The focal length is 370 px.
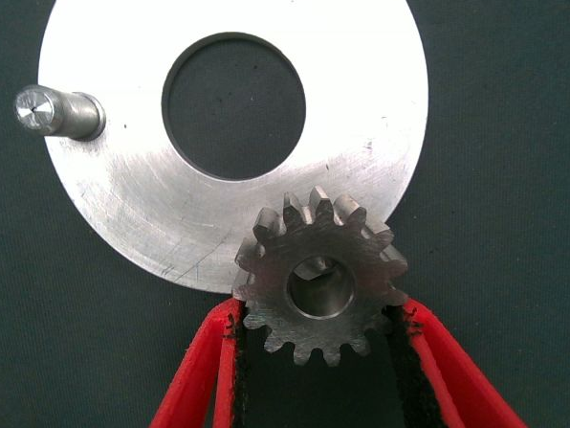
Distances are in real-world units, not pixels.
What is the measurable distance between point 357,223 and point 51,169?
12.0 centimetres

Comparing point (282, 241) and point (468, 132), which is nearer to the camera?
point (282, 241)

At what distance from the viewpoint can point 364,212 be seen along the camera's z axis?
80 millimetres

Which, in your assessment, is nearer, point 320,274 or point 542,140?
point 320,274

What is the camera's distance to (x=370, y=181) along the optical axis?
0.445ft

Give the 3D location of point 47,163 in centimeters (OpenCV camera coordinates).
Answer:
(-8.9, -1.9, 13.7)

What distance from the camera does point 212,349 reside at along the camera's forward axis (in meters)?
0.080

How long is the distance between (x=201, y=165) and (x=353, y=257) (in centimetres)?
7.9

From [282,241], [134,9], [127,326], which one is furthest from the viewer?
[127,326]

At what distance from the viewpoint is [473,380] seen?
0.067m

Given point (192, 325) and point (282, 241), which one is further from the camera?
point (192, 325)

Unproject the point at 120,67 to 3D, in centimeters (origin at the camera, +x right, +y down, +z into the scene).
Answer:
(-5.8, -5.1, 12.9)

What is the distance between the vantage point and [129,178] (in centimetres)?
13.4

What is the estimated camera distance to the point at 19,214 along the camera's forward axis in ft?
0.459

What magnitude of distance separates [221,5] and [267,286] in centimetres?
9.9

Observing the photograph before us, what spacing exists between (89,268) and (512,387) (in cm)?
18.3

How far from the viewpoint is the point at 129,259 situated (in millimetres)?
139

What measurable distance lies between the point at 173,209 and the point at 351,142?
0.228 feet

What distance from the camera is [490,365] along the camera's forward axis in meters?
0.154

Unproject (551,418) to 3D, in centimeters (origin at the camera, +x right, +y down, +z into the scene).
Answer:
(11.7, 9.0, 15.9)

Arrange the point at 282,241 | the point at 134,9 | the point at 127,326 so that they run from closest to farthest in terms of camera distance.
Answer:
the point at 282,241 < the point at 134,9 < the point at 127,326

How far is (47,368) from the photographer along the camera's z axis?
0.150 m

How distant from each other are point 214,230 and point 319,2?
0.087m
